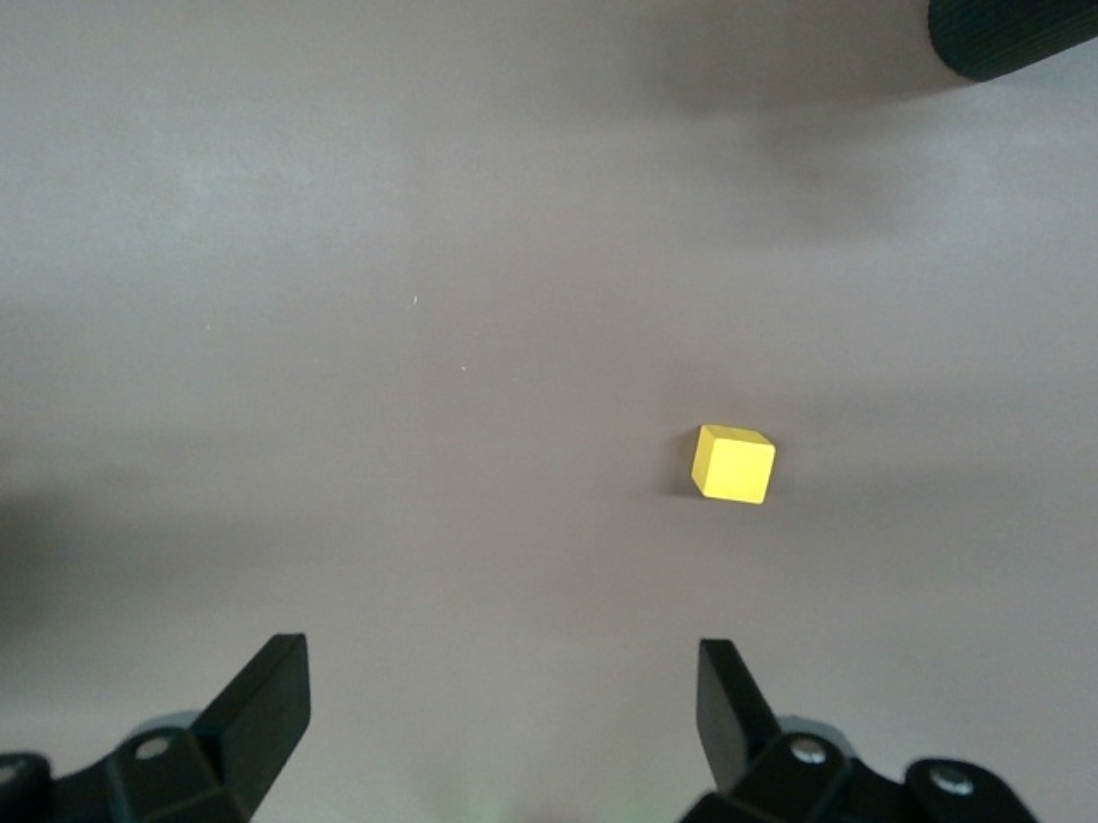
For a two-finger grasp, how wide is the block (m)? 0.065 m
